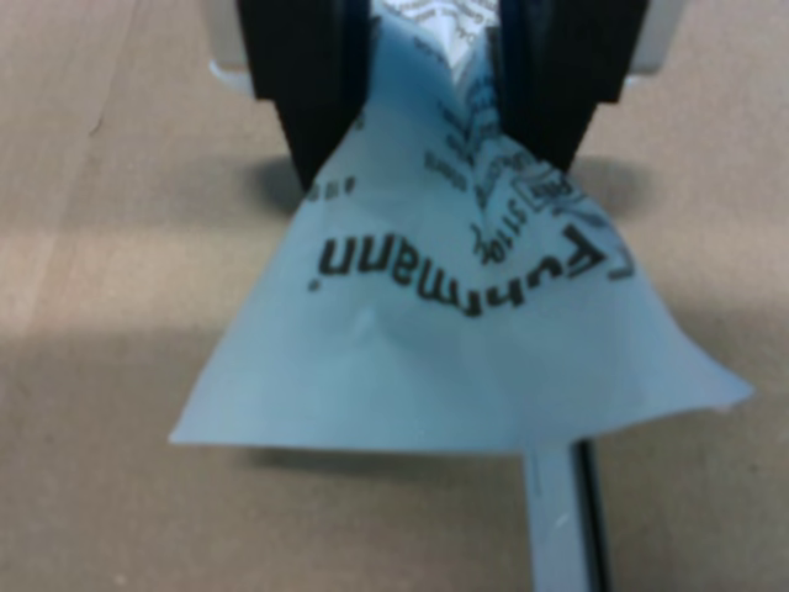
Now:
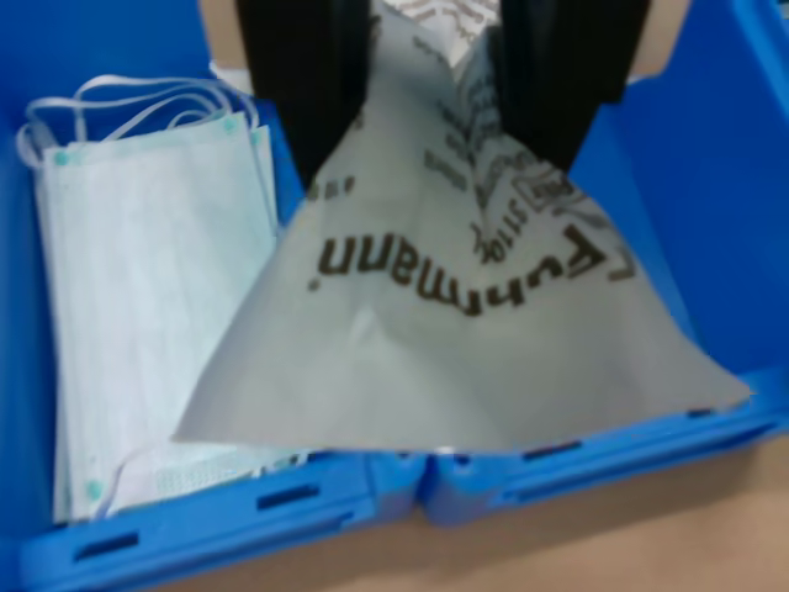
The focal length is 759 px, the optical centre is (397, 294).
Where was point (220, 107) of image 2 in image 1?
out of view
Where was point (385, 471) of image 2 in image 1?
out of view
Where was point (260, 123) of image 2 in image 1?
out of view
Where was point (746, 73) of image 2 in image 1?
out of view
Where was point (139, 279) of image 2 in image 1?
out of view
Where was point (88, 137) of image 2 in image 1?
out of view
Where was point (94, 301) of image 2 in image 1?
out of view
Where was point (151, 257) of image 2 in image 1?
out of view
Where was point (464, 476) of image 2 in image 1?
out of view
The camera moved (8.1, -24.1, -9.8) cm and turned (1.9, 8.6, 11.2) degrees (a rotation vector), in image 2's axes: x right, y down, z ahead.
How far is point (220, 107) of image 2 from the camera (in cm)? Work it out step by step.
Match in image 1: out of view, so can't triangulate
Depth by eye ≈ 38.2 cm
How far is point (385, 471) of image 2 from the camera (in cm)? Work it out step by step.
Match in image 1: out of view, so can't triangulate
Depth by eye ≈ 21.2 cm
